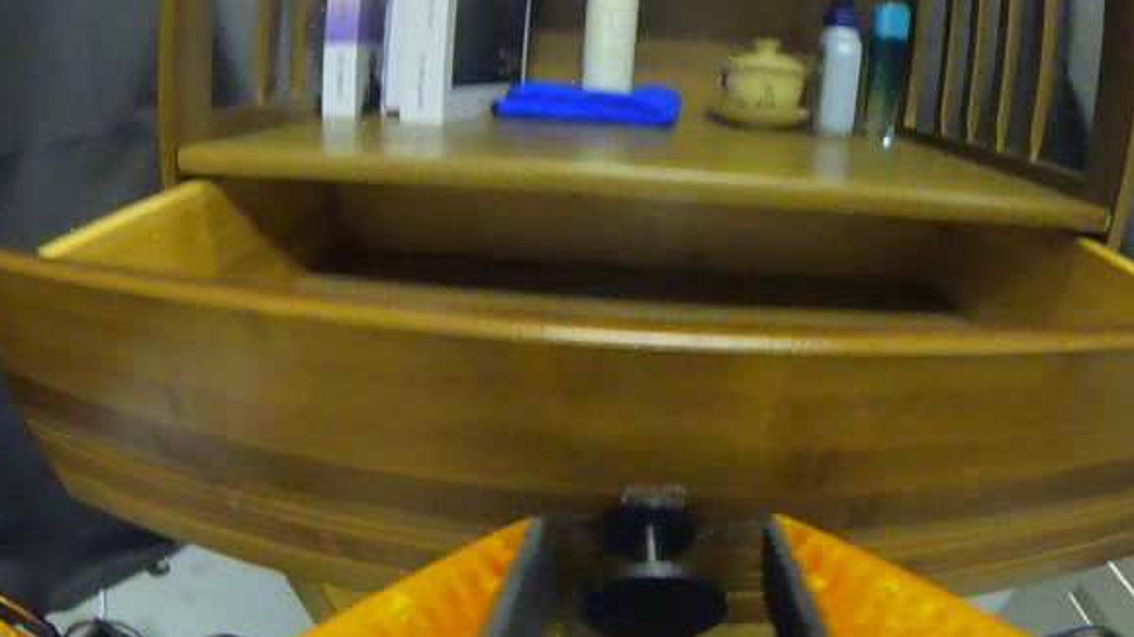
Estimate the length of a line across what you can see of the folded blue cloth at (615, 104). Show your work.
Actual size ~ 14.3 cm
Endpoints: (496, 101), (680, 107)
Apparent size = sqrt((680 - 496)**2 + (107 - 101)**2) = 184 px
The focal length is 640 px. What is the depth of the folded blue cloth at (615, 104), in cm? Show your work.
Depth = focal length * actual size / apparent size = 640 * 14.3 / 184 = 49.7 cm
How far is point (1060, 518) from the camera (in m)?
0.175
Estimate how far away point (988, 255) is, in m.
0.414
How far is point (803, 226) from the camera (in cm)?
50.0
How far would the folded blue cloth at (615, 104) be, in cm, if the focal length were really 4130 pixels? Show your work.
Depth = focal length * actual size / apparent size = 4130 * 14.3 / 184 = 321.0 cm
